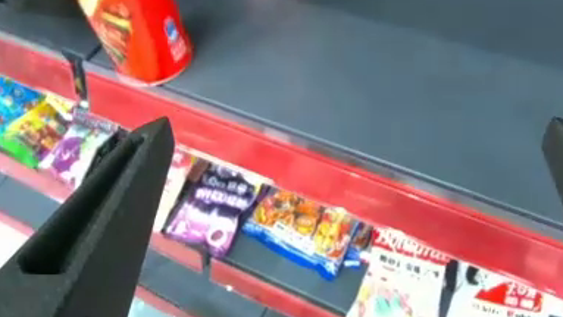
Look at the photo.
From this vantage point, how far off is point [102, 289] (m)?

About 0.089 m.

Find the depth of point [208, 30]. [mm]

It's about 431 mm away.

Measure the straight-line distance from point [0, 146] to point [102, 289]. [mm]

About 969 mm, straight-line.

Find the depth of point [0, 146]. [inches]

The camera is 36.5 in from point [0, 146].

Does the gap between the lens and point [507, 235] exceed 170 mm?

yes

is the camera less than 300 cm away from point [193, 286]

yes

